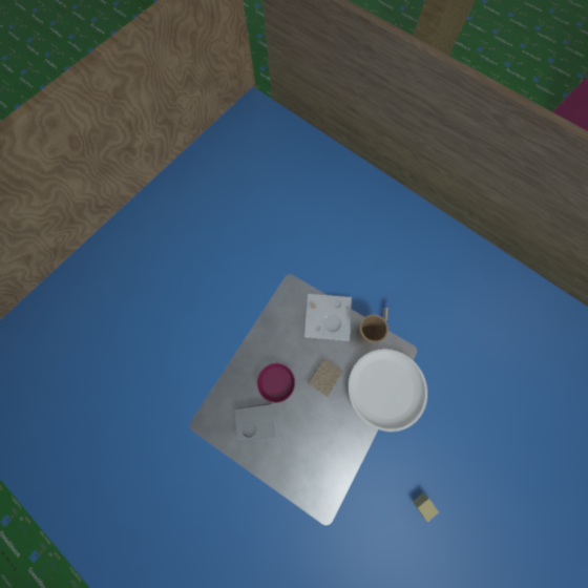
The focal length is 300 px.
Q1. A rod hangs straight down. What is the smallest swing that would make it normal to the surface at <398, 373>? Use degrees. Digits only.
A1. 0

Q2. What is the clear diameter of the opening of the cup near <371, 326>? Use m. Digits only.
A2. 0.053

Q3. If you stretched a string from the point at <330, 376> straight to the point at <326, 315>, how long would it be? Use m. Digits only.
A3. 0.138

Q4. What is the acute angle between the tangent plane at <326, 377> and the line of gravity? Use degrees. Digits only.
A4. 90

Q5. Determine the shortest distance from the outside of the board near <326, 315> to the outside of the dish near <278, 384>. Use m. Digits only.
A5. 0.079

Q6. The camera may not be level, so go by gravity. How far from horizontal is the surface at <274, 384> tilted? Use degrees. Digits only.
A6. 0

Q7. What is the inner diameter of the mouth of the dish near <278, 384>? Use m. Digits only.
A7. 0.081

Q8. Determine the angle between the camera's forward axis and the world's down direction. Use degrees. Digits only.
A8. 15

